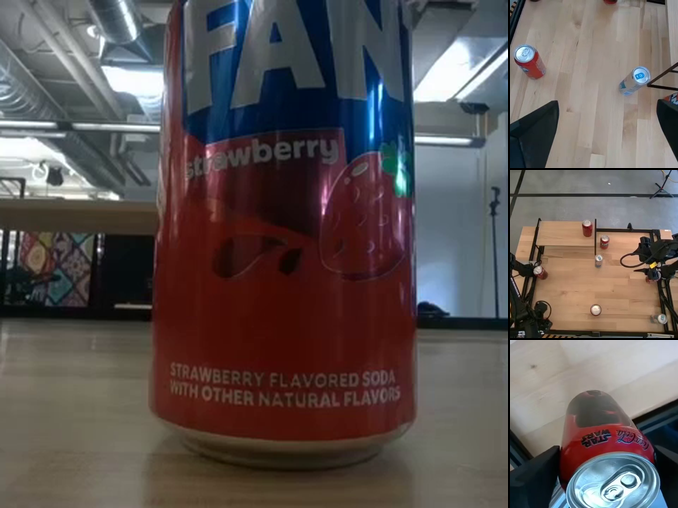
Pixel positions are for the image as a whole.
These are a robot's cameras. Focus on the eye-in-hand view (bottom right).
Q1. Tell me the distance from the viewpoint to the red cola can near <600, 441>. Give it in centimetres. Digits only.
A1. 7.9

Q2. Depth reading at pixel <623, 430>? Give it in centimetres. Digits only.
A2. 8.3

Q3. Report the depth value at pixel <578, 430>. Give it in centimetres. Digits only.
A3. 9.2

